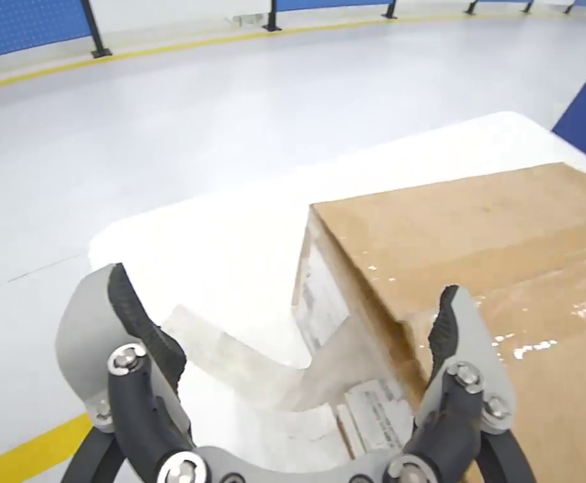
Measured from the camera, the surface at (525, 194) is 28.3 centimeters away.
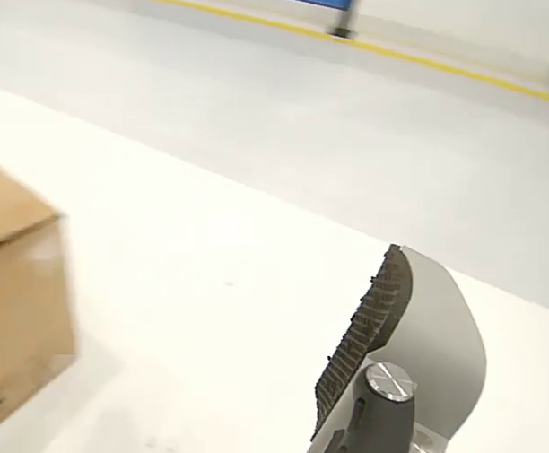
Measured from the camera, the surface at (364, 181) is 170.5 centimeters away.
